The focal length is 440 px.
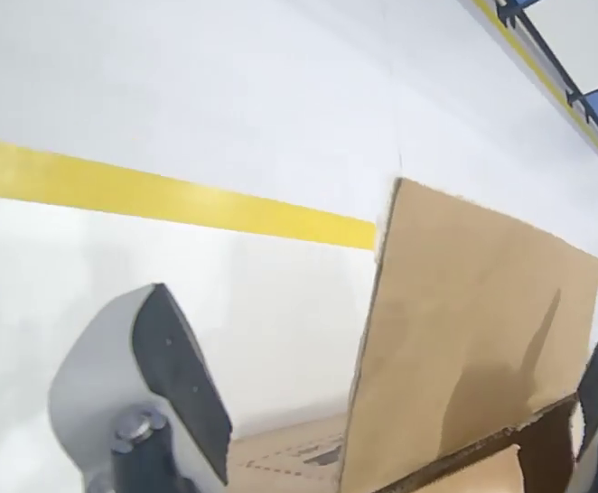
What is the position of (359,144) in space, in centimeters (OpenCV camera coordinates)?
(21.1, -34.7, 150.9)

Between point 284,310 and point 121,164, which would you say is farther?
point 121,164

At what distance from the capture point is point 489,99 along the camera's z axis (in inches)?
91.73

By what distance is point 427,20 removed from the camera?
2027 millimetres

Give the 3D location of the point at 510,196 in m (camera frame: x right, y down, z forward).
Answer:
(1.171, -0.293, 2.279)

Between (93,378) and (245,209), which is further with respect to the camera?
(245,209)

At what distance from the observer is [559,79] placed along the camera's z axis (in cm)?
321.1

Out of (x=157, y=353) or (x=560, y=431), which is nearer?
(x=157, y=353)

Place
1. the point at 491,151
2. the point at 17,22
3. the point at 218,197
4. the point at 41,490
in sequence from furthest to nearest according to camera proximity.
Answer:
1. the point at 491,151
2. the point at 218,197
3. the point at 17,22
4. the point at 41,490

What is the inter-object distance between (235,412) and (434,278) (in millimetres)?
203

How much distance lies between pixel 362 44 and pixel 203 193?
3.073 ft

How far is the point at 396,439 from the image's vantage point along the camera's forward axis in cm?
16.0

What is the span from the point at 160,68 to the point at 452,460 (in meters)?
1.113

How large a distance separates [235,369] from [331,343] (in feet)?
0.312

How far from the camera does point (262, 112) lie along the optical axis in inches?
49.86

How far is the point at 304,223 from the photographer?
1.272 m

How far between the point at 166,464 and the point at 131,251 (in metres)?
0.233

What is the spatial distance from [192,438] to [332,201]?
1298mm

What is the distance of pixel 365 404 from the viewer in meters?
0.147

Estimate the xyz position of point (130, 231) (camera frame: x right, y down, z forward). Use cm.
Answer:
(-10.3, -0.8, 29.3)

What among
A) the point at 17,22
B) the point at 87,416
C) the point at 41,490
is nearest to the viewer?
the point at 87,416

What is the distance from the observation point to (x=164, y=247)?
30.5 centimetres

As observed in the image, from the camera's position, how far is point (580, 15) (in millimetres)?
2576
